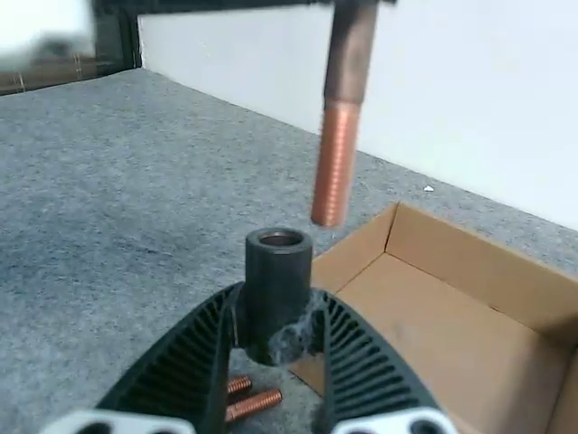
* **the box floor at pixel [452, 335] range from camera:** 28.1 centimetres
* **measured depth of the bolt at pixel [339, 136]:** 9.7 centimetres
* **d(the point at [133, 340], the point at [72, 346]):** 3.5 centimetres
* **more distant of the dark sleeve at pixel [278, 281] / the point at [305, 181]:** the point at [305, 181]
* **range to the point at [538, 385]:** 25.3 centimetres
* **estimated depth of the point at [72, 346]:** 25.0 centimetres
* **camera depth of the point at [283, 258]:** 10.5 centimetres
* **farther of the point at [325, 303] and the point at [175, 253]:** the point at [175, 253]
